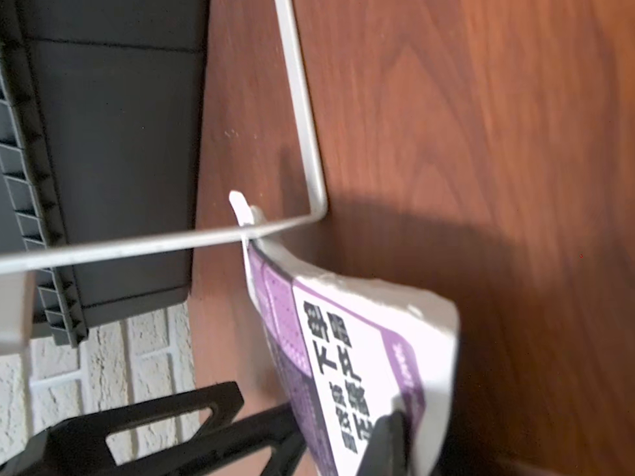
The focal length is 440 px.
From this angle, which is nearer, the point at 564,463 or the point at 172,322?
the point at 564,463

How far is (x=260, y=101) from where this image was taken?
19.2cm

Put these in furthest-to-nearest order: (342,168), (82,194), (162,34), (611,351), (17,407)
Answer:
(17,407)
(82,194)
(162,34)
(342,168)
(611,351)

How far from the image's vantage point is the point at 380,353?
0.090 m

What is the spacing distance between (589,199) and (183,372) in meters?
0.621

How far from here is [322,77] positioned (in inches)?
5.27

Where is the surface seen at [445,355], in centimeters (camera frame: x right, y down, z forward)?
(2.2, 1.8, 7.4)

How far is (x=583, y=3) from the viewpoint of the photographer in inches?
2.05

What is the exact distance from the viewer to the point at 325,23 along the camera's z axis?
127 mm

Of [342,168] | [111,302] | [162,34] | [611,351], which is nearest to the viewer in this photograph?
[611,351]

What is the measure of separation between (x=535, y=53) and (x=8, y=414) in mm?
653

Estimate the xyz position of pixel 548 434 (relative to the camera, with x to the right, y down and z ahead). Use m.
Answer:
(0.038, 0.030, 0.069)

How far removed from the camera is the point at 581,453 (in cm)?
6.4

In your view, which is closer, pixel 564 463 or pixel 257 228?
pixel 564 463

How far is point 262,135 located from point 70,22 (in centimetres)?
12.5

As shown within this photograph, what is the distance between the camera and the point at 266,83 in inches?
7.18

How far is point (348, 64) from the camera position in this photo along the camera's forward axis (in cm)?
11.8

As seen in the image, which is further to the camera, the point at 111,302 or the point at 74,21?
the point at 111,302

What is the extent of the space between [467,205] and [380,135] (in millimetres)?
35

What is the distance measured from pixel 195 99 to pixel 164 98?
19 millimetres

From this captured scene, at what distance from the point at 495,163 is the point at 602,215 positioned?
22mm

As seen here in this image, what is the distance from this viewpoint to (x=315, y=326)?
0.112 m

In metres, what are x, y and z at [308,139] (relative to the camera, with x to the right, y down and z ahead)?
(-0.002, -0.031, 0.145)
